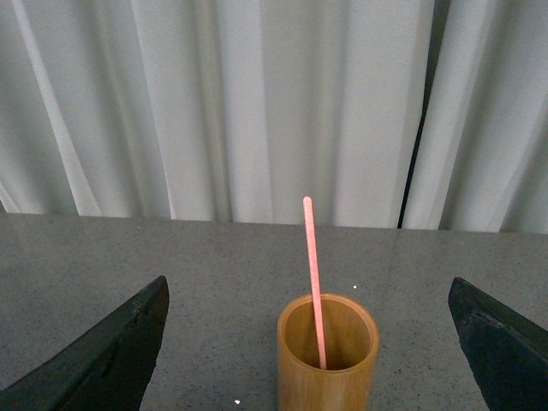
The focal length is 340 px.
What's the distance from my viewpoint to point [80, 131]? 586 mm
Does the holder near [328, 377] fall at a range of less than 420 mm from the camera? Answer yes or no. yes
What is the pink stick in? An orange-brown cup
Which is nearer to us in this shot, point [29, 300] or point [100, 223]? point [29, 300]
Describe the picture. A pink stick stands in an orange-brown cup on a dark grey surface in front of pale curtains, with two dark gripper fingers at the sides.
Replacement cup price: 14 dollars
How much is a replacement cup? 14 dollars
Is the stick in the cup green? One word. Pink
